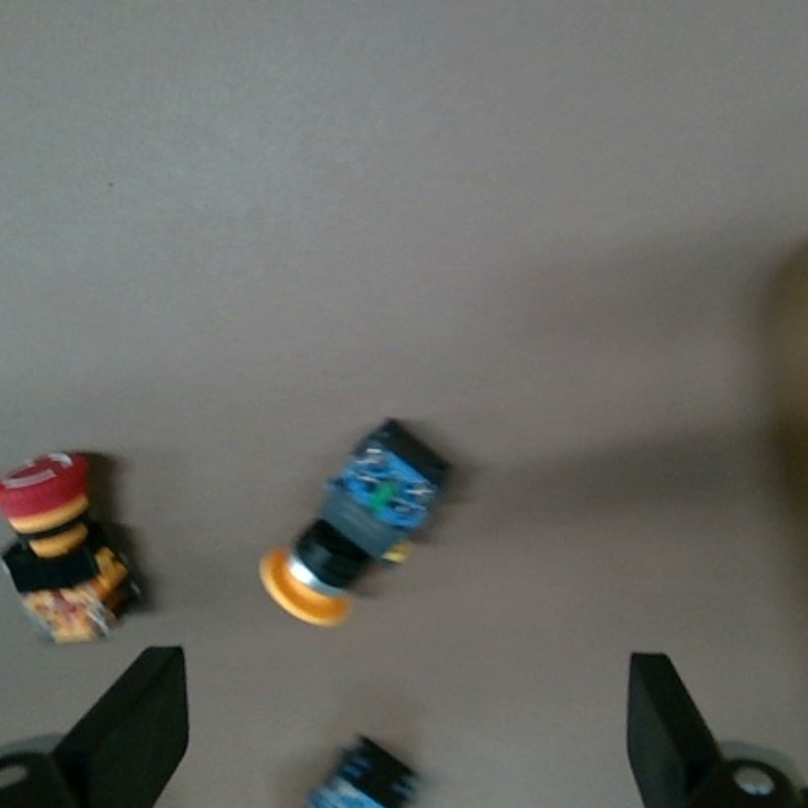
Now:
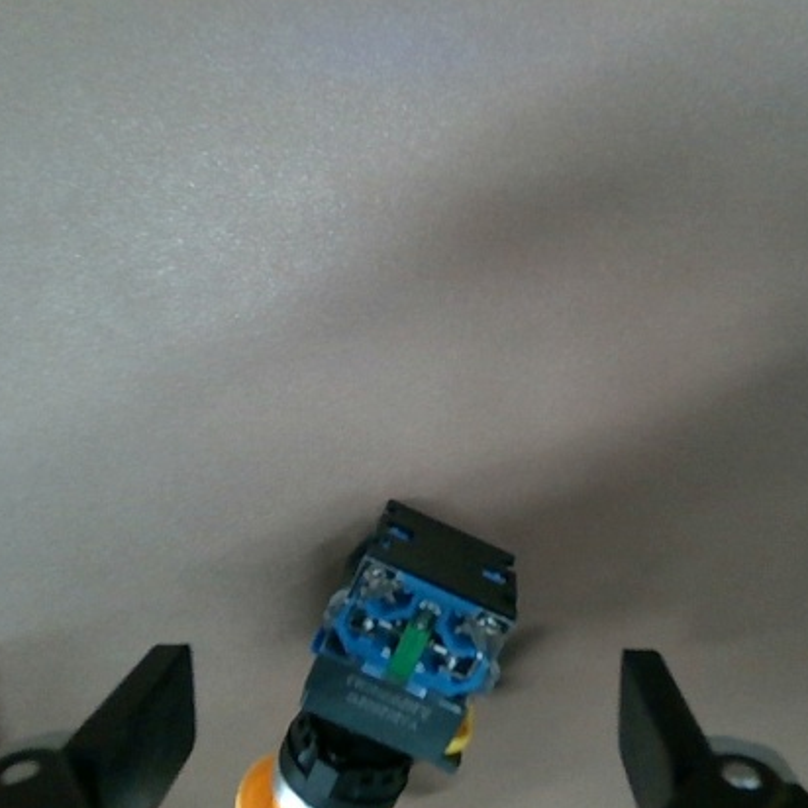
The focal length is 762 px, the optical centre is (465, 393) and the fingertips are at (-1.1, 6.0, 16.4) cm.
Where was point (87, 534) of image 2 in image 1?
[211, 397]
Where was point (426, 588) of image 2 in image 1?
[398, 464]
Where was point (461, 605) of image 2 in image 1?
[414, 478]
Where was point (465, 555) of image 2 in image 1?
[423, 455]
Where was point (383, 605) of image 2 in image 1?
[373, 467]
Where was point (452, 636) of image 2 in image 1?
[405, 493]
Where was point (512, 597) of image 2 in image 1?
[442, 481]
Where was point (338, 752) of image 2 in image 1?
[331, 543]
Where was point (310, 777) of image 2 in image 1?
[313, 553]
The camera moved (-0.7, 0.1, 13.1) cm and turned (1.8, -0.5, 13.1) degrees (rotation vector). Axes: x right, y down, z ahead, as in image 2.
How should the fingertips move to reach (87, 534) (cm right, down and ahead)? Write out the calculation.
Same point in image 1: (211, 397)
Lens distortion: small
Corrected for the turn = (211, 397) rotated by (-1.8, 0.5, -13.1) degrees = (228, 477)
Shift in x = 228 - 87 = 141 px
Pixels from centre = 228 - 465 = -237 px
Depth = (focal length * move right - pixels from centre * move ahead) / shift = (762 * (-0.7) - (-237) * 13.1) / 141 = (-533.4 - (-3104.7)) / 141 = 2571.3 / 141 = 18.2 cm
Right of the camera = (x - centre x) * depth / focal length = (87 - 465) * 18.2 / 762 = -9.0 cm
Down from the camera = (y - centre y) * depth / focal length = (534 - 393) * 18.2 / 762 = 3.4 cm
From the fingertips = (right, down, depth) - fingertips = (-9.0, 3.4, 18.2) - (-1.1, 6.0, 16.4) = (-7.9, -2.6, 1.8) cm
Between the fingers? no
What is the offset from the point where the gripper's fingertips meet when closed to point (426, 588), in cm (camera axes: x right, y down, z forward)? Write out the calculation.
Same point in image 1: (398, 464)
Lens distortion: small
Corrected for the turn = (398, 464) rotated by (-1.8, 0.5, -13.1) degrees = (425, 501)
Shift in y = 501 - 588 = -87 px
Pixels from centre = 501 - 393 = 108 px
Depth = (focal length * move down - pixels from centre * move ahead) / shift = (762 * 0.1 - 108 * 13.1) / (-87) = (76.2 - 1414.8) / (-87) = -1338.6 / (-87) = 15.4 cm
Right of the camera = (x - centre x) * depth / focal length = (426 - 465) * 15.4 / 762 = -0.8 cm
Down from the camera = (y - centre y) * depth / focal length = (588 - 393) * 15.4 / 762 = 3.9 cm
From the fingertips = (right, down, depth) - fingertips = (-0.8, 3.9, 15.4) - (-1.1, 6.0, 16.4) = (0.3, -2.1, -1.0) cm
Between the fingers? no
